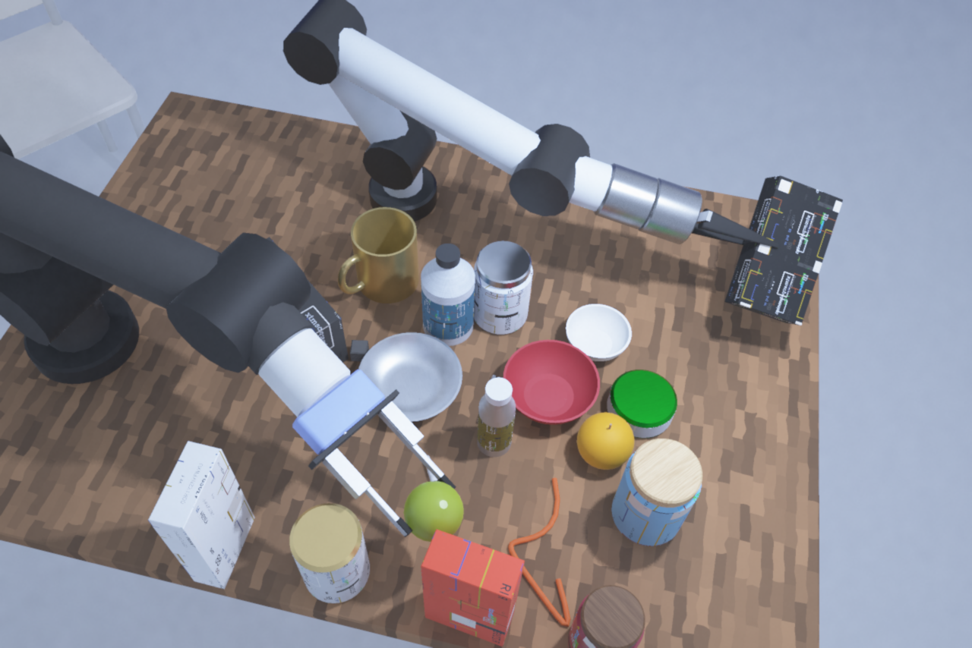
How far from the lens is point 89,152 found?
2.65m

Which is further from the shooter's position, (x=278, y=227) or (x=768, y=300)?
(x=278, y=227)

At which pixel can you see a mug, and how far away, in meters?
(386, 269), 1.114 meters

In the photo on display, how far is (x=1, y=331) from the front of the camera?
2.25 meters

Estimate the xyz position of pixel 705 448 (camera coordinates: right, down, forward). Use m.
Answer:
(0.275, 0.156, 1.061)

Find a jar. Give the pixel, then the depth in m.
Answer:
[657, 492], 0.891 m

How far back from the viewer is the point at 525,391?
1094 mm

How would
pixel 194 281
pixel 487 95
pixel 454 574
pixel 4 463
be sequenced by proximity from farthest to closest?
pixel 487 95 → pixel 4 463 → pixel 194 281 → pixel 454 574

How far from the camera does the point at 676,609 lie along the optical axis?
943mm

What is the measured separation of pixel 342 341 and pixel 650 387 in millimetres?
396

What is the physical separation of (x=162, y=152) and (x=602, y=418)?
0.82m

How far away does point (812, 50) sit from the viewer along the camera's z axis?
120.75 inches

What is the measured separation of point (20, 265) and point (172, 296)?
222 mm

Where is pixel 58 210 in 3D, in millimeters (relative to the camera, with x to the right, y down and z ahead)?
(-444, -118, 875)

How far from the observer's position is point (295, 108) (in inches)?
109.97

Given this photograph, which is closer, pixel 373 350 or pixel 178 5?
pixel 373 350

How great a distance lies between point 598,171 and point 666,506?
15.98 inches

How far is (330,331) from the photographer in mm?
1047

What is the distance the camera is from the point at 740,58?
9.924 ft
